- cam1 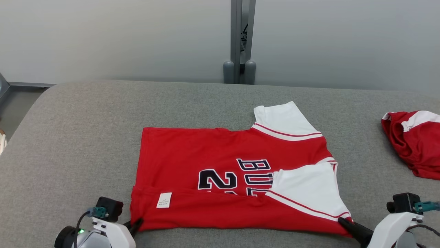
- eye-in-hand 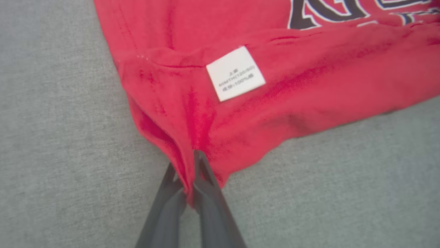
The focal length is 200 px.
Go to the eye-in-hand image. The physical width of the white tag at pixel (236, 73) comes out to 1.2 inches.
